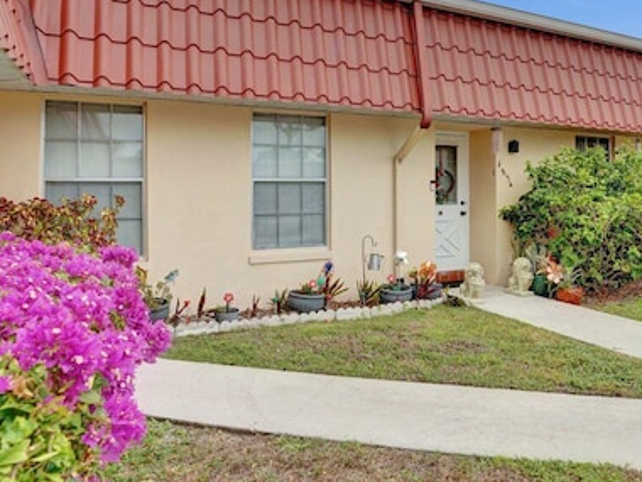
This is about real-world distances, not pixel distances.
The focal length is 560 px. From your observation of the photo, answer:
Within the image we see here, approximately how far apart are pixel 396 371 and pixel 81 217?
3.45 m

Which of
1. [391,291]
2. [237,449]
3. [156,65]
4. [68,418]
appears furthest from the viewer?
[391,291]

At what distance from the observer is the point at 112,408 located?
5.96ft

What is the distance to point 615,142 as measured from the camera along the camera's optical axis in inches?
370

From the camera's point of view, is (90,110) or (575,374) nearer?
(575,374)

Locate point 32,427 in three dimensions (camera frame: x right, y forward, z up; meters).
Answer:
(-0.58, 1.30, -0.38)

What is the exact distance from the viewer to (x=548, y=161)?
8.40 m

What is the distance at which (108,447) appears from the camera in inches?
71.5

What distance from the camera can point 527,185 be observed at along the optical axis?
337 inches

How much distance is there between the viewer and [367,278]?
302 inches

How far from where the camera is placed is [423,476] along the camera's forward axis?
3.12 metres

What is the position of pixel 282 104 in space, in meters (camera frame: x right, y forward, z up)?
(-0.42, 6.45, 1.58)

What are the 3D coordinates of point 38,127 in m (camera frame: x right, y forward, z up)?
(-2.89, 6.23, 1.20)

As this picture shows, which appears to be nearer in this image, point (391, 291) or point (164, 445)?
point (164, 445)

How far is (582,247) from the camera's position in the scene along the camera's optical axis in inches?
300

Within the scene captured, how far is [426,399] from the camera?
4.15 m

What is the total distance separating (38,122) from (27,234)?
133 cm

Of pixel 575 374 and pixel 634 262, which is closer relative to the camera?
pixel 575 374

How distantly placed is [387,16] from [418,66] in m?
0.78

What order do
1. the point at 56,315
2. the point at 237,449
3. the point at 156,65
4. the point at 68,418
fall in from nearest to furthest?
the point at 68,418 → the point at 56,315 → the point at 237,449 → the point at 156,65

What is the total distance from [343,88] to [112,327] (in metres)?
4.92

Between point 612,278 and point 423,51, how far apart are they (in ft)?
14.2

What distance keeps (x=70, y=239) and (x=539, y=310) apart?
5.30 meters
